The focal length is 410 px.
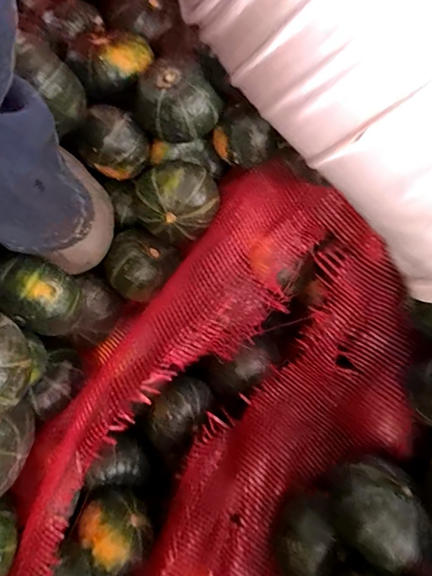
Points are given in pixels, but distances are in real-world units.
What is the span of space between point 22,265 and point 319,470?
35.8cm

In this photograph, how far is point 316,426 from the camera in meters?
0.442

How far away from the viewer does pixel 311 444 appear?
0.438 m

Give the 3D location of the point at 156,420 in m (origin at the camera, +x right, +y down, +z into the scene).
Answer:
(-0.071, 0.160, 0.500)

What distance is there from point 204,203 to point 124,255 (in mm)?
106

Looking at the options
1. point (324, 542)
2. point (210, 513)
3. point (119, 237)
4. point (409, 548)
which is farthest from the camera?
point (119, 237)

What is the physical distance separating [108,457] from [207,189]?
33.2 centimetres

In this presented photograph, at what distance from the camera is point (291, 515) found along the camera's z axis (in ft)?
1.290

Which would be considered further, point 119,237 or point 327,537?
point 119,237

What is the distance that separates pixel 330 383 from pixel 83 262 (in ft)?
0.972

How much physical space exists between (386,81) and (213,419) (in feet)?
1.253

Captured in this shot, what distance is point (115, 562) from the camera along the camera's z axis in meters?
0.425

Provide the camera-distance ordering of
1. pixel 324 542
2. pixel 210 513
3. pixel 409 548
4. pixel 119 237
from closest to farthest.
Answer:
pixel 409 548 → pixel 324 542 → pixel 210 513 → pixel 119 237

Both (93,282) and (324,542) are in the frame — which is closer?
(324,542)

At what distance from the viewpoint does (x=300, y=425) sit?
447 mm

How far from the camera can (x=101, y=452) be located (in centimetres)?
48.4

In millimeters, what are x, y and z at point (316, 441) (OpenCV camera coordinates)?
(106, 162, 438)

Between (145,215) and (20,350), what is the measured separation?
0.216 metres

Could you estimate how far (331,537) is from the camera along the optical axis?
37.8cm

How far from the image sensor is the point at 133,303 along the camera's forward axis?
524mm

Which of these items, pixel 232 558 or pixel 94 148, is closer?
pixel 232 558

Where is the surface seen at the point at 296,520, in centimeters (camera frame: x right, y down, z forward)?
(7.6, 21.8, 38.8)

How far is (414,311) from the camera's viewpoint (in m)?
0.375
